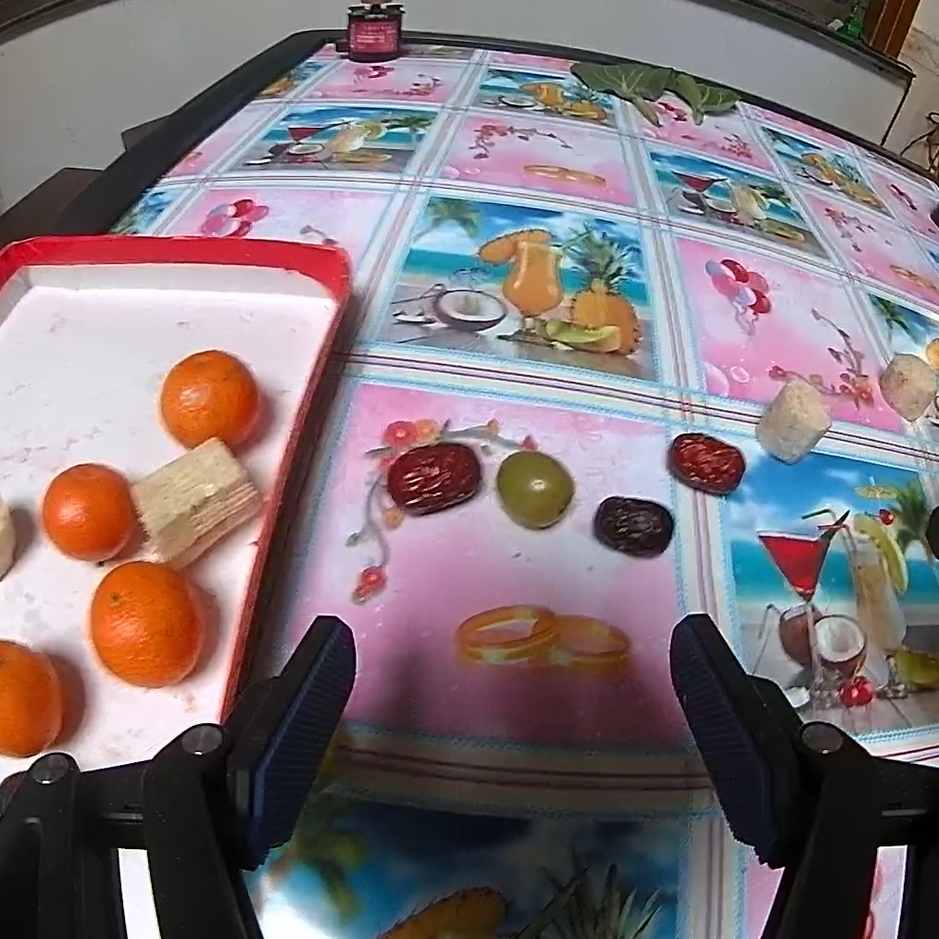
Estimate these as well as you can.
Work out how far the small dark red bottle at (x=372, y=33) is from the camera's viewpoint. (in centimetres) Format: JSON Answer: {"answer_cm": 43.8}
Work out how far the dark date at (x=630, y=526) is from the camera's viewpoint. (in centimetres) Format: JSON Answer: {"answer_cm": 18.3}
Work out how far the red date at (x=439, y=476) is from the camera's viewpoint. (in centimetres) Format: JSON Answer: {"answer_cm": 18.2}
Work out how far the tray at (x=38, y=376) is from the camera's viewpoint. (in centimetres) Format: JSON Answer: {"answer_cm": 18.9}
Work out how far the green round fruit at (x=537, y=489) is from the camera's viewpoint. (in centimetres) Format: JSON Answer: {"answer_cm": 18.2}
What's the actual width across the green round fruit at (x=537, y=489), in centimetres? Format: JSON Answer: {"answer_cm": 2.6}
